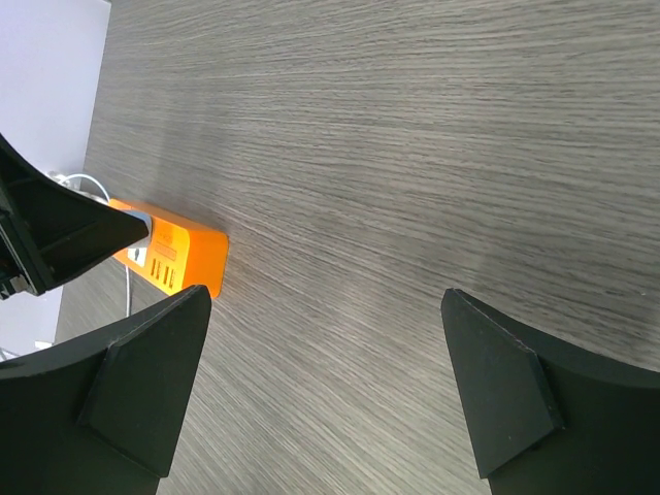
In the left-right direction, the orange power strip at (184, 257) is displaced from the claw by 9.6 cm to the left.
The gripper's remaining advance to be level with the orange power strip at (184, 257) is 8.5 cm.
